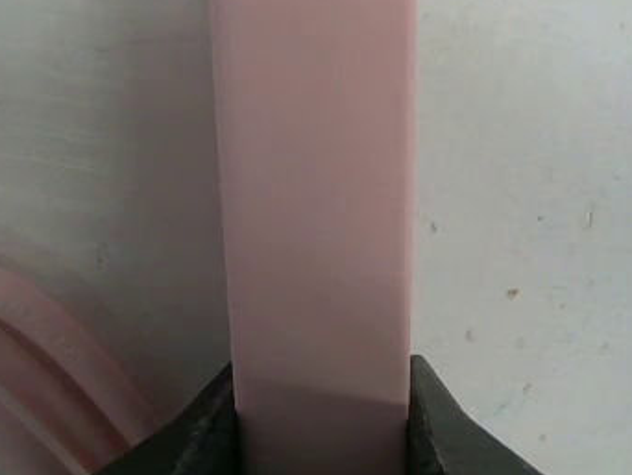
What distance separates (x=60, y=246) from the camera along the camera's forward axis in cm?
13.1

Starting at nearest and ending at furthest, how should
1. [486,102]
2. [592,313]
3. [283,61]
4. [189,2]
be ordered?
[283,61]
[189,2]
[486,102]
[592,313]

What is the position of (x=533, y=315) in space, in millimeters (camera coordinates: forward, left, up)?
(187, -58, -21)

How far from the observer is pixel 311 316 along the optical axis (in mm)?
108

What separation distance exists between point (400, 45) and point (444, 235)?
7.6 cm

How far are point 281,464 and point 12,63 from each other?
77 mm

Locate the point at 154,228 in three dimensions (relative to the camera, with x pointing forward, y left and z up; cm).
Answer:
(13.7, 3.0, 0.2)

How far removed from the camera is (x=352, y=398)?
0.366 ft

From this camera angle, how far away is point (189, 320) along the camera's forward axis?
0.145 metres

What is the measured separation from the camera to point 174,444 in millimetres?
99

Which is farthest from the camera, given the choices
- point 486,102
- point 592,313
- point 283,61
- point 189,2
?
point 592,313

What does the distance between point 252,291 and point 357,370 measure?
0.020m

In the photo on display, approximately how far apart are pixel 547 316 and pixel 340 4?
0.122 m

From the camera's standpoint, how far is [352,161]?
10.2 centimetres

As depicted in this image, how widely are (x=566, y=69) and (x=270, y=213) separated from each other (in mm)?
99

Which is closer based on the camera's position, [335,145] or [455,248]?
[335,145]

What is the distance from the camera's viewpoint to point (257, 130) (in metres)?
0.100

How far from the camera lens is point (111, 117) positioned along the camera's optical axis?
0.419ft

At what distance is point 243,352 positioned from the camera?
11.0 cm

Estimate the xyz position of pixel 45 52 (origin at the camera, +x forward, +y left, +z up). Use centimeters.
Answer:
(12.0, 4.4, 3.0)

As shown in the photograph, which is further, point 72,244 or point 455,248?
point 455,248

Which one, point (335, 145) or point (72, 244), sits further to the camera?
point (72, 244)
